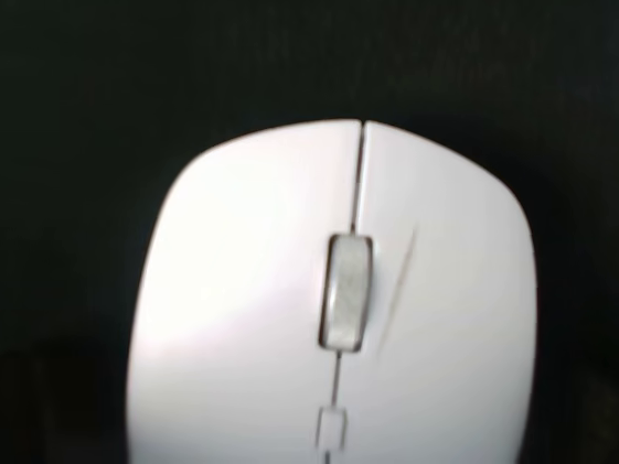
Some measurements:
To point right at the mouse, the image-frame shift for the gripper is up.
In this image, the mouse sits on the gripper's right.
